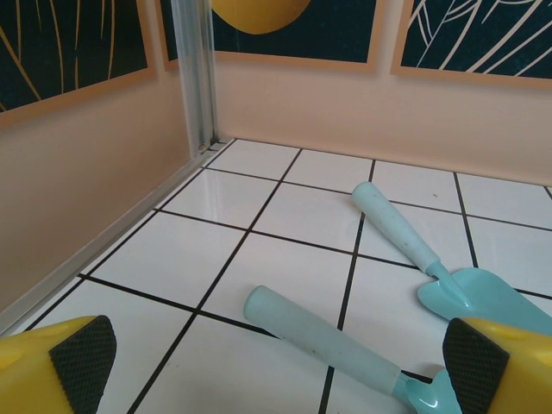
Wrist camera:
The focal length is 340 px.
left or right to line up w/ the teal toy trowel seen at (472, 292)?
=> right
Along the gripper's pointing direction, would the teal toy trowel seen at (472, 292) lie beyond a 89 mm advance? (Y/N)
=> Y
